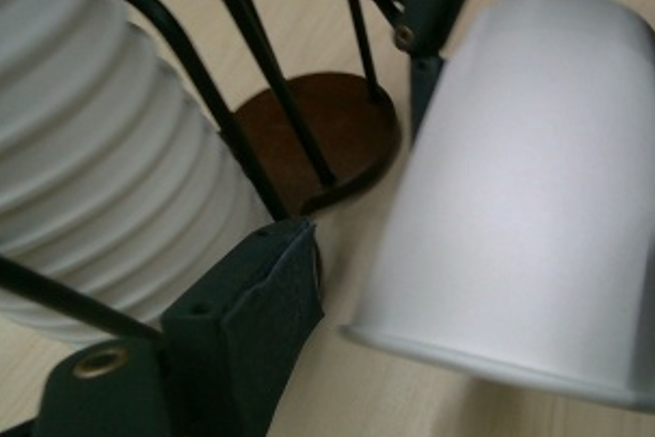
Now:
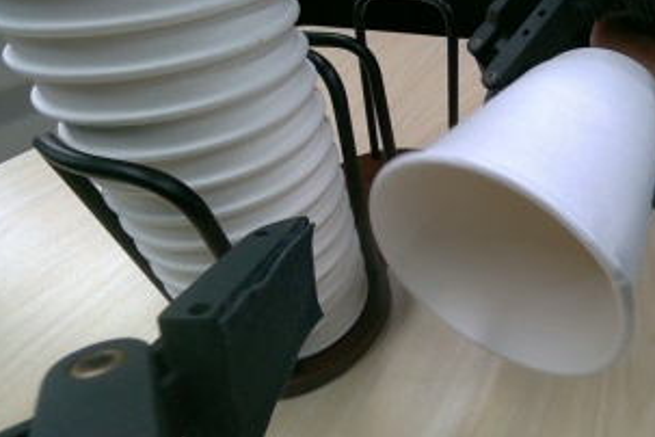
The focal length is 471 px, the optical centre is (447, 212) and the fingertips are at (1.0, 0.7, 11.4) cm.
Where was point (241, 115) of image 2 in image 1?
[26, 90]
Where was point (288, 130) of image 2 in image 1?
[113, 96]
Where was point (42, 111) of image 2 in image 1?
out of view
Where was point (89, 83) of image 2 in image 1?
out of view
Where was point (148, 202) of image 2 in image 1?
out of view
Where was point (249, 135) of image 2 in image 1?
[54, 114]
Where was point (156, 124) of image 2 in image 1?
out of view
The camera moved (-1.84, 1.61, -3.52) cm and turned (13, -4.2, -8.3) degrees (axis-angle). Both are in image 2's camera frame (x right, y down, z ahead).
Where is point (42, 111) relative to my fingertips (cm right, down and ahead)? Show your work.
Match in image 1: out of view, so can't triangulate
Depth by eye ≈ 13.8 cm
Right of the camera = (x - centre x) · depth / focal length = (42 - 447) · 13.8 / 471 = -11.9 cm
Down from the camera = (y - centre y) · depth / focal length = (111 - 212) · 13.8 / 471 = -3.0 cm
From the fingertips = (right, down, depth) - fingertips = (-11.9, -3.0, 13.8) - (1.0, 0.7, 11.4) = (-12.9, -3.7, 2.4) cm
Would the fingertips close on that exact spot? no
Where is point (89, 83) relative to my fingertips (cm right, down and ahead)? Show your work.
Match in image 1: out of view, so can't triangulate
Depth by eye ≈ 12.4 cm
Right of the camera = (x - centre x) · depth / focal length = (89 - 447) · 12.4 / 471 = -9.4 cm
Down from the camera = (y - centre y) · depth / focal length = (83 - 212) · 12.4 / 471 = -3.4 cm
From the fingertips = (right, down, depth) - fingertips = (-9.4, -3.4, 12.4) - (1.0, 0.7, 11.4) = (-10.4, -4.1, 1.0) cm
Would the fingertips close on that exact spot? no
